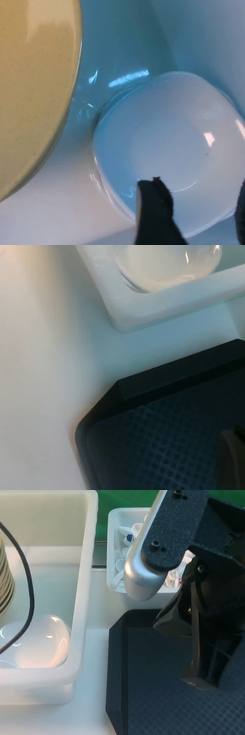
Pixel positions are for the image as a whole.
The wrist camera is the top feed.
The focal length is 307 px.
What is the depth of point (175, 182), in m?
0.275
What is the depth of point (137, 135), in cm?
27.3
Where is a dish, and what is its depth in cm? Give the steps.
Pixel: (177, 136)
Endpoints: (106, 191), (241, 118)
Apparent size = √((241 - 106)² + (191 - 118)²) = 153 px
Real size ≈ 13.1 cm
Depth = focal length × real size / apparent size = 307 × 13.1 / 153 = 26.3 cm
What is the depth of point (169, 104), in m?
0.276
